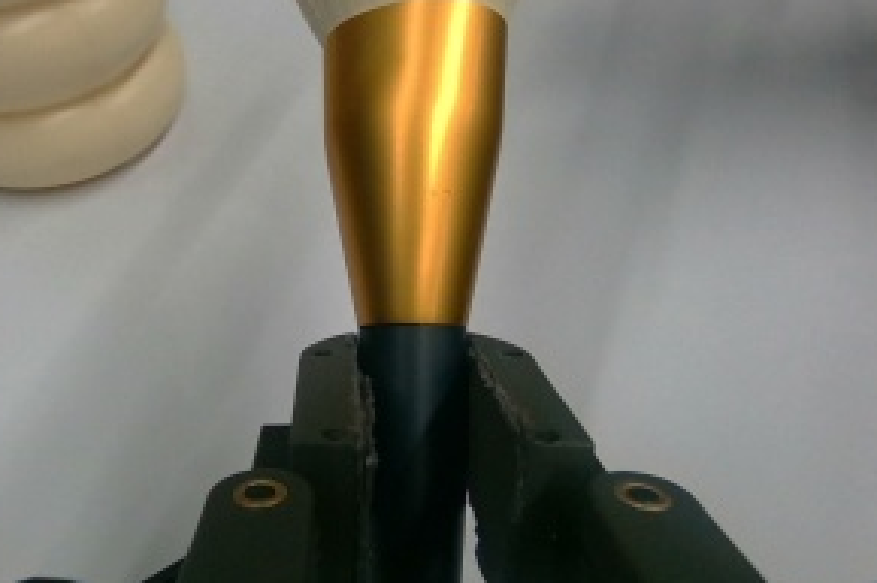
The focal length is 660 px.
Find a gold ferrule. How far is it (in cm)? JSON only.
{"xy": [412, 55], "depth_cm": 8.4}
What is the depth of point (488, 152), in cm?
8.9
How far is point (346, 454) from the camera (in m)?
0.073
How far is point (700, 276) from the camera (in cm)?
22.5
